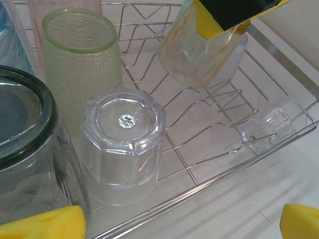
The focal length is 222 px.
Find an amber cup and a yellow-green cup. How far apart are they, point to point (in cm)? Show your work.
Amber cup: at (201, 56), depth ≈ 21.9 cm
Yellow-green cup: at (83, 73), depth ≈ 18.3 cm
Difference in the image plane ≈ 10.5 cm
Depth difference = 21.9 - 18.3 = 3.6 cm
Total distance = √(difference in the image plane² + depth difference²) = √(10.5² + 3.6²) = 11.1 cm
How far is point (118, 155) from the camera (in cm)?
16.4
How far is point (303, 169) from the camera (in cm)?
35.4
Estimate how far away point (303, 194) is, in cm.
32.5
